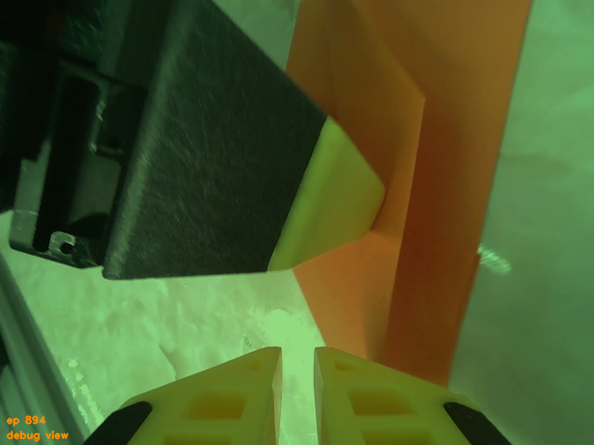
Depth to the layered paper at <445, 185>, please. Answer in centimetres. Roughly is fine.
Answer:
12cm
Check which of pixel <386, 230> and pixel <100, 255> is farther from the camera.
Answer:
pixel <386, 230>
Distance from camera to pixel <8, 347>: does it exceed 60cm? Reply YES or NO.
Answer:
NO
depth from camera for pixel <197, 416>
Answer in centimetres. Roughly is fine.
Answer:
7cm
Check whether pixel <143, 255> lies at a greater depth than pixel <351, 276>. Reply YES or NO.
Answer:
NO
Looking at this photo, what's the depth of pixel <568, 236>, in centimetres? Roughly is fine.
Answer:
10cm
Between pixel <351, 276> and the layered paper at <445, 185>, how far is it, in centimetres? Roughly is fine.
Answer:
5cm
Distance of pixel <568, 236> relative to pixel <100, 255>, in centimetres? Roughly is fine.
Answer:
12cm
